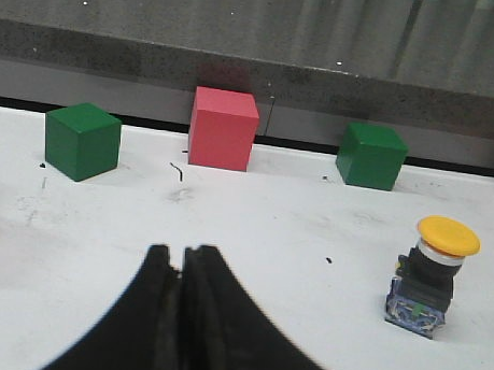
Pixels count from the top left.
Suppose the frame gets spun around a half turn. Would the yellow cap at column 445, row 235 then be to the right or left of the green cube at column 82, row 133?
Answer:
Left
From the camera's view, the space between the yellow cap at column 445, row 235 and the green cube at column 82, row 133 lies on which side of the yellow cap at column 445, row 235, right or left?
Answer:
Left
